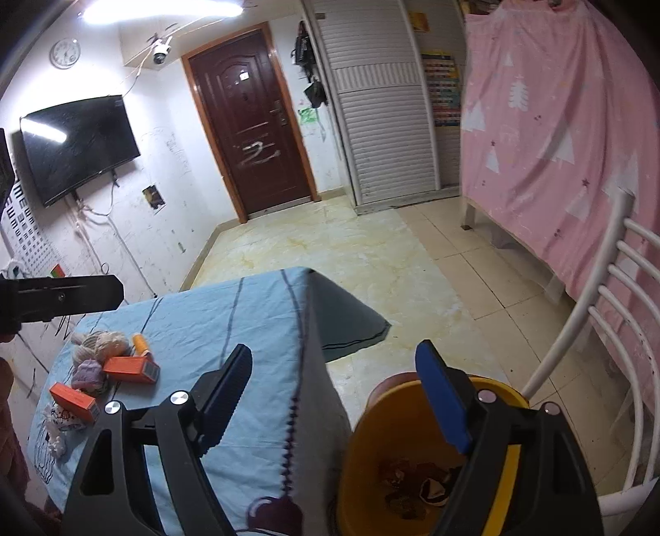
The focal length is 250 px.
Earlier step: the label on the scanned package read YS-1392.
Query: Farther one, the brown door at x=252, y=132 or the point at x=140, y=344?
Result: The brown door
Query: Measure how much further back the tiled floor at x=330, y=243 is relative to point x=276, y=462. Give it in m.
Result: Approx. 1.70 m
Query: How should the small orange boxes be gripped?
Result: Grip them gently by opposite sides so they don't get crushed.
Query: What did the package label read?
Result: The package label read YS-1392.
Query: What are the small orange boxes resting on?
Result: The blue cloth
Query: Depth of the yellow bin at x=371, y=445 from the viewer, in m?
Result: Approx. 0.28 m
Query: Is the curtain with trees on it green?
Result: No, the curtain with trees on it is pink.
